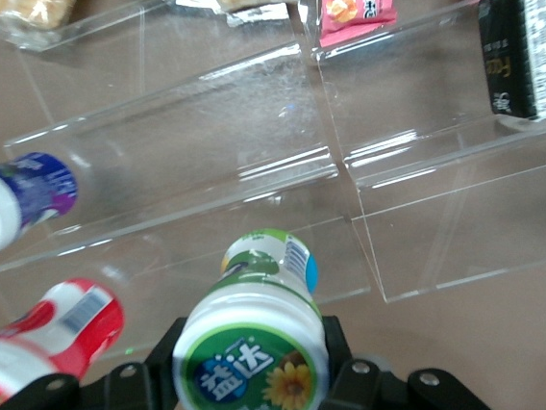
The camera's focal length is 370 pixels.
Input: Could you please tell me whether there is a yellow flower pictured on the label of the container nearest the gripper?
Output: Yes, a yellow flower is pictured on that label.
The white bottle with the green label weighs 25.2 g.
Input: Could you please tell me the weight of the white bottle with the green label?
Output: 25.2 g
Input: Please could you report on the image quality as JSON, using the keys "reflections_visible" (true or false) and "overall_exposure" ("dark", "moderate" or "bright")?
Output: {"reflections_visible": true, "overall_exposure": "moderate"}
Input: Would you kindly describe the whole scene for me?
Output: A dark gripper at the bottom of the view is around a white bottle with a green label. Clear plastic trays or dividers sit over a plain brownish surface, with a red and white container and a purple and white container at the left. Parts of several other packages, including a pink one and a black one, show along the top.
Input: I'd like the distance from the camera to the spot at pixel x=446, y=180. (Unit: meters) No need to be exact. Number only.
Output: 0.35
